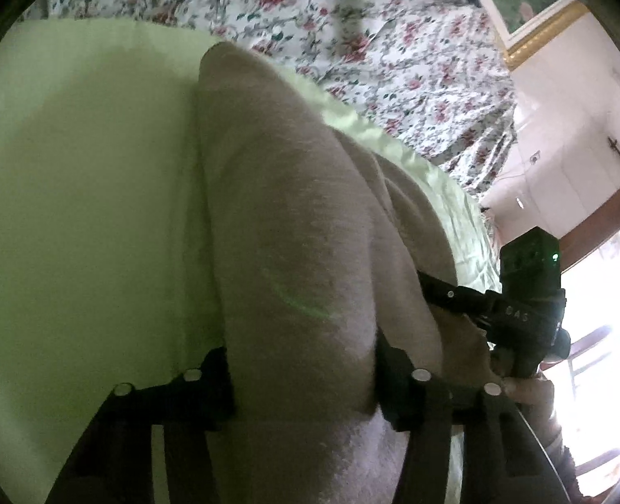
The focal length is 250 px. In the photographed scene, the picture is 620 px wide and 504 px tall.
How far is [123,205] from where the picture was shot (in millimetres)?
103

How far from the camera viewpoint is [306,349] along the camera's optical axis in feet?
0.261

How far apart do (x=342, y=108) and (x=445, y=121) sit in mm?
294

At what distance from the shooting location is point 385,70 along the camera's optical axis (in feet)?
1.011

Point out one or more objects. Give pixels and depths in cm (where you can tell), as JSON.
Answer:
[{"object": "bright window", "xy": [598, 313]}, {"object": "fuzzy beige-pink garment", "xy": [296, 240]}, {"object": "floral bedspread", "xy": [373, 55], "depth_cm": 27.8}, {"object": "light green sheet", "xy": [87, 199]}]

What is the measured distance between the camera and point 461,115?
0.452 m

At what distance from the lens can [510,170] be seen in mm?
1030

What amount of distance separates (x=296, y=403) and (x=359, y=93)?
0.427 metres

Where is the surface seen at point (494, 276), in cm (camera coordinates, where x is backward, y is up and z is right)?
(-53.9, -6.0, 49.1)

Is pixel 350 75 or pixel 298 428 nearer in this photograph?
pixel 298 428

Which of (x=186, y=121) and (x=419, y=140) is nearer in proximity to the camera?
(x=186, y=121)

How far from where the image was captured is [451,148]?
52.8 cm

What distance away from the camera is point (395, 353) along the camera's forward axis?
8.9 cm

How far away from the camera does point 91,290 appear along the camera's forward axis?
80 millimetres

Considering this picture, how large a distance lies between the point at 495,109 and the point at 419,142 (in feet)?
0.984

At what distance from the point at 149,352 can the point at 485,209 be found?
1831mm

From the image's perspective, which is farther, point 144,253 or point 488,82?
point 488,82

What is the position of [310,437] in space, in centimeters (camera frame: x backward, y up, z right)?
(-6.5, -5.9, 0.0)
